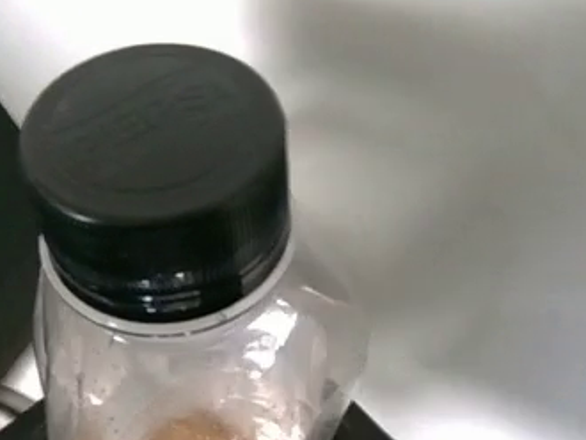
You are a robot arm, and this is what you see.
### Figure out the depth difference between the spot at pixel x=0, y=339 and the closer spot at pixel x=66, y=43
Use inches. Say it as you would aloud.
Two inches

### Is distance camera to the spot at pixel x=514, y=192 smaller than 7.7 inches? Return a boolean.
True

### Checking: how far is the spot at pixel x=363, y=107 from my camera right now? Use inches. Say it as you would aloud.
Four inches

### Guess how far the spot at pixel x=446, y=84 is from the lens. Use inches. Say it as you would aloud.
Four inches

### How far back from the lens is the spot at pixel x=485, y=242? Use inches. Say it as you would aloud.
Four inches

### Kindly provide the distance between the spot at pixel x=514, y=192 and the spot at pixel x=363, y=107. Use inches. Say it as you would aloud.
One inch

